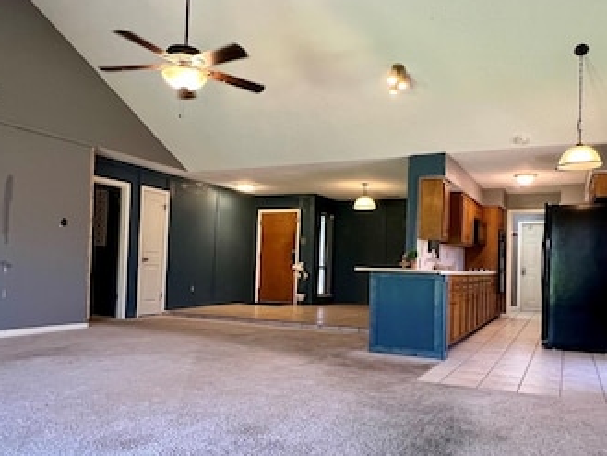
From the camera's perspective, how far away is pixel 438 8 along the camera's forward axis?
188 inches

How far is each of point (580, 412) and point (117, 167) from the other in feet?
24.7

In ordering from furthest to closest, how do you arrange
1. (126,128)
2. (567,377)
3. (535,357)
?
(126,128) > (535,357) > (567,377)

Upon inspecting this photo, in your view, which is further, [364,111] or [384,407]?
[364,111]

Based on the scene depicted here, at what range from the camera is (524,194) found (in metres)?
9.36

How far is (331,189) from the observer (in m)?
10.2

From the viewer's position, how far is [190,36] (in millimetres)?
6078

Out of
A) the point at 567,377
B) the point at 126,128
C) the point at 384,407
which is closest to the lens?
the point at 384,407

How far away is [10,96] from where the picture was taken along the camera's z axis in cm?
623

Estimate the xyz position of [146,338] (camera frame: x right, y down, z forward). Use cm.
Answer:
(-190, 141, 605)

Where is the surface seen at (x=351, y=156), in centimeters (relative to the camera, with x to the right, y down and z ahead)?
(78, -106, 710)

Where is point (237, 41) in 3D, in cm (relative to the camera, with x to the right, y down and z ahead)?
(-74, -222, 596)

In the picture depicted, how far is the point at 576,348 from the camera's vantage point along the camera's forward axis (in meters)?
5.20

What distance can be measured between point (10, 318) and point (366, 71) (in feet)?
17.4

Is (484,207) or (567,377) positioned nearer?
(567,377)

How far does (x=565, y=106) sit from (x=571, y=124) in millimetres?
304

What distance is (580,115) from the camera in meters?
5.24

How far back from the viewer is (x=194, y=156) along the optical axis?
27.6 ft

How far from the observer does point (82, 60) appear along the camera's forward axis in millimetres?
6997

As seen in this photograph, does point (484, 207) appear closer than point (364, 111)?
No

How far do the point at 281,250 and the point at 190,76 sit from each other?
6866mm

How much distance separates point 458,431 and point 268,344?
3364 mm

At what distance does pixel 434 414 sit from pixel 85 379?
107 inches
